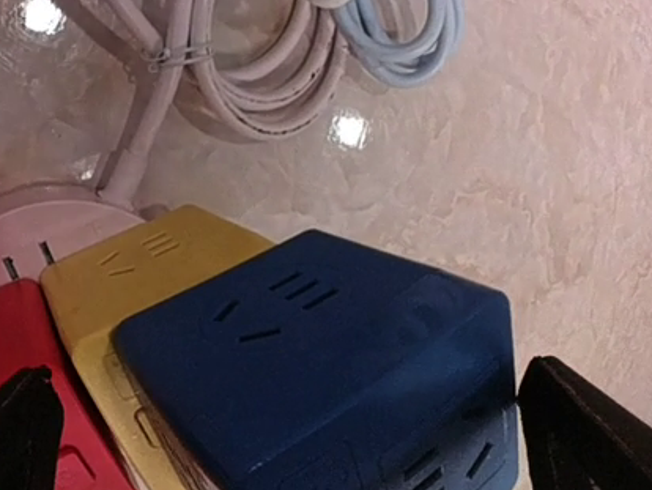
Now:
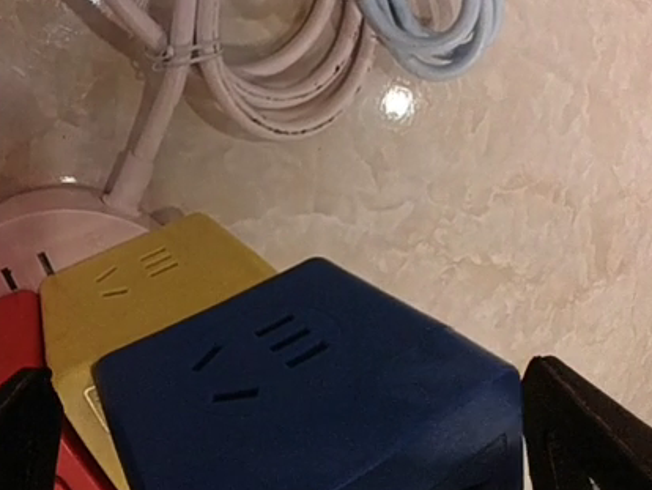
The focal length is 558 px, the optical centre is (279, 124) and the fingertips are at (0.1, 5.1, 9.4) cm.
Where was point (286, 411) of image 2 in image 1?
[311, 344]
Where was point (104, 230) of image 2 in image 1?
[103, 220]
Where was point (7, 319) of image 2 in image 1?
[11, 304]
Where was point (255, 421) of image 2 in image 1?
[285, 355]
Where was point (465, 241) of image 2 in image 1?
[431, 242]
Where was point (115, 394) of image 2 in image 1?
[143, 350]
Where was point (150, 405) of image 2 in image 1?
[180, 354]
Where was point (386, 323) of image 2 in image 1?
[389, 271]
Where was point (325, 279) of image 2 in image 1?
[324, 243]
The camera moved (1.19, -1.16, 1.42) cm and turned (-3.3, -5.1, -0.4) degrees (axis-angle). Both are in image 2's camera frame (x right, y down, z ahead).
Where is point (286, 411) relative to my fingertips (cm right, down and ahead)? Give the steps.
Match in image 1: (311, 344)
Lens distortion: too large to triangulate
Estimated depth ≈ 7.7 cm
Right of the camera ≈ 0.1 cm
Down from the camera ≈ 4.3 cm
From the fingertips = (right, down, depth) − fingertips = (0.1, 4.3, 7.7) − (0.1, 5.1, 9.4) = (0.0, -0.8, -1.7) cm
Between the fingers? maybe
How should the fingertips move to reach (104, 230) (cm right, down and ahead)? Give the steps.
Match in image 1: (103, 220)
Lens distortion: small
Without the rotation = (103, 220) rotated by (3.3, 5.1, 0.4) degrees = (157, 184)
Shift in x = 157 − 104 = 53 px
Pixels from centre = 157 − 279 = -122 px
Depth = (focal length × move right − pixels from centre × move ahead) ÷ shift = (558 × 1.19 − (-122) × 1.42) ÷ 53 = (664.02 − (-173.24)) ÷ 53 = 837.26 ÷ 53 = 15.8 cm
Right of the camera ≈ -5.2 cm
Down from the camera ≈ 3.1 cm
From the fingertips = (right, down, depth) − fingertips = (-5.2, 3.1, 15.8) − (0.1, 5.1, 9.4) = (-5.3, -2.0, 6.4) cm
Between the fingers? no
